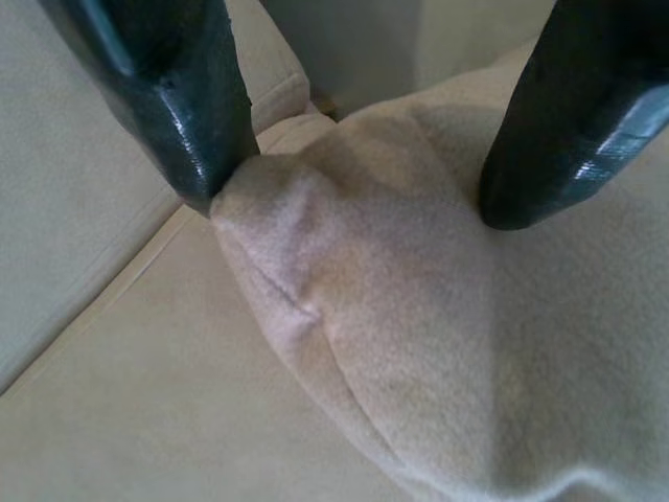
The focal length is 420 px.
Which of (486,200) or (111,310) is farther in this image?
(111,310)

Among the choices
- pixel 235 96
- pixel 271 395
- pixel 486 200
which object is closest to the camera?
pixel 235 96

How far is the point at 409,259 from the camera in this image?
85 mm

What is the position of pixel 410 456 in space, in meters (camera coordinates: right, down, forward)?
(0.016, 0.042, 0.087)

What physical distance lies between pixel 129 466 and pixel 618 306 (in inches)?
14.05

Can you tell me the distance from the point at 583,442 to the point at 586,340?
0.86 inches

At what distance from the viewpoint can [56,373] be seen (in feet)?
1.063

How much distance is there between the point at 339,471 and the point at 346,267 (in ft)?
0.676

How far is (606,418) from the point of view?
3.47 inches

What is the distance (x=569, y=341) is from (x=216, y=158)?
0.084m

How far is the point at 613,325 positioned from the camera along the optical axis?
0.094 meters

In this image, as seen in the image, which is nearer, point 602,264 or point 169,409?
point 602,264

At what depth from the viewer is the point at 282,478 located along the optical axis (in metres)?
0.265

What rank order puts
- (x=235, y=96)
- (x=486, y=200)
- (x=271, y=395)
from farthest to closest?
(x=271, y=395) → (x=486, y=200) → (x=235, y=96)

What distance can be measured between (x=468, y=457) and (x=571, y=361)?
3.2cm

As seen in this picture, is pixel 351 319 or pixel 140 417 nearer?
pixel 351 319

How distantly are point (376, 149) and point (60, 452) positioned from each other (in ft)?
1.336

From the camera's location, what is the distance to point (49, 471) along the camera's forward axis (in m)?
0.371

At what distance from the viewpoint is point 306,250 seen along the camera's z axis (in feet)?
0.263

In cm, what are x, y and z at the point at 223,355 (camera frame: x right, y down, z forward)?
(-6.8, 5.9, 25.2)

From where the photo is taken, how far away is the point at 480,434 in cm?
8.4

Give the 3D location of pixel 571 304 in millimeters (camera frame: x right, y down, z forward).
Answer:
(55, 11, 96)

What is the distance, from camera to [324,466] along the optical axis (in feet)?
0.817
